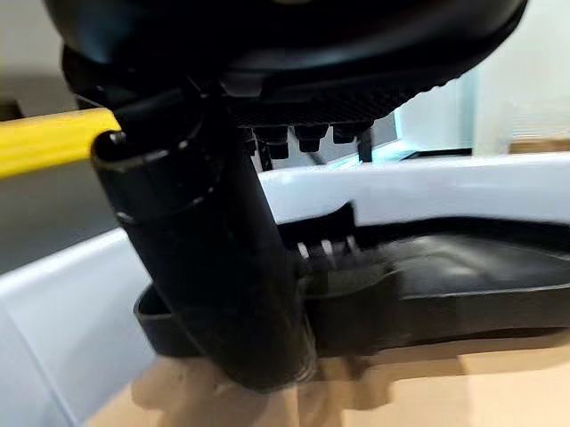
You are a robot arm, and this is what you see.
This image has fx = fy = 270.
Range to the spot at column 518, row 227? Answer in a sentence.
The spot at column 518, row 227 appears at a camera distance of 15.7 cm.
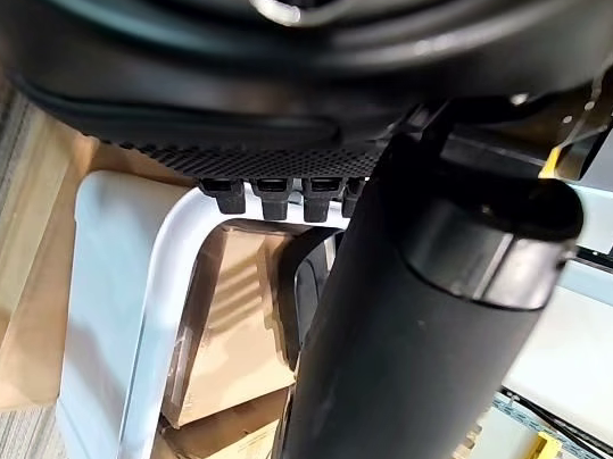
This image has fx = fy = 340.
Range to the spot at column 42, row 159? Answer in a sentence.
The spot at column 42, row 159 appears at a camera distance of 47.6 cm.
